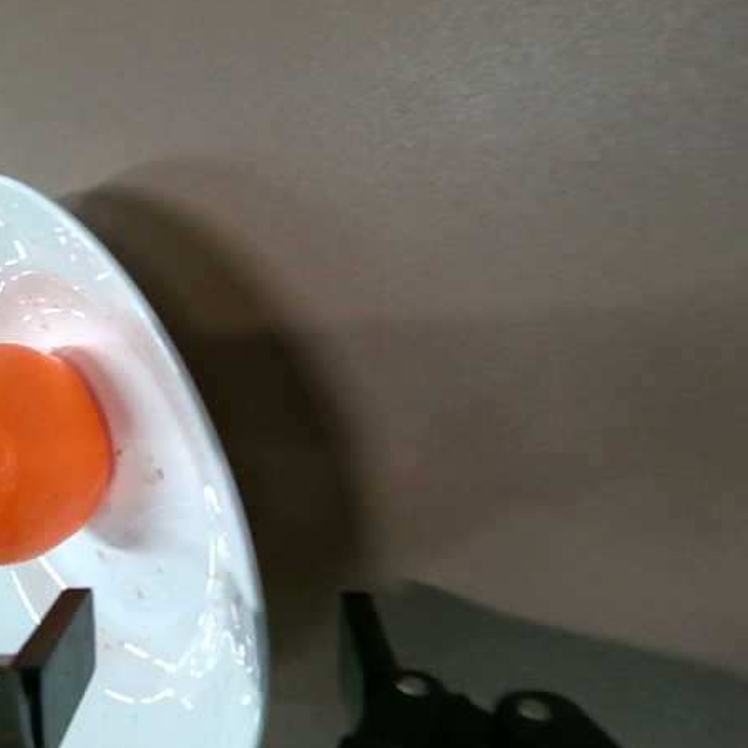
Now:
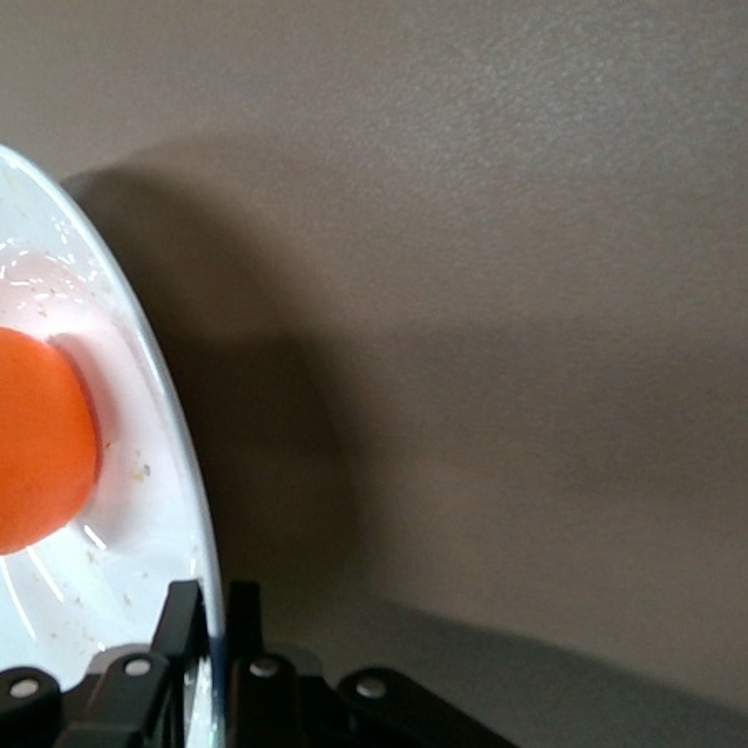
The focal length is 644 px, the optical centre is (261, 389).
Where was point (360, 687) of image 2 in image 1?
on the gripper
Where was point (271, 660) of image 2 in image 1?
on the gripper
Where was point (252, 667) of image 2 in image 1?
on the gripper
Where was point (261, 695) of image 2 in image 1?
on the gripper
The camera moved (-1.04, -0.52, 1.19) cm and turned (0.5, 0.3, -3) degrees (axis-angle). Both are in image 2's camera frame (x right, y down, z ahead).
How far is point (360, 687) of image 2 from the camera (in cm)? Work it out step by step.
Match in image 1: it moves with the camera, so can't triangulate
Depth by eye ≈ 11.1 cm
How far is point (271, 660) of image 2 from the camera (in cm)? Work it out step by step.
Match in image 1: it moves with the camera, so can't triangulate
Depth by eye ≈ 12.0 cm
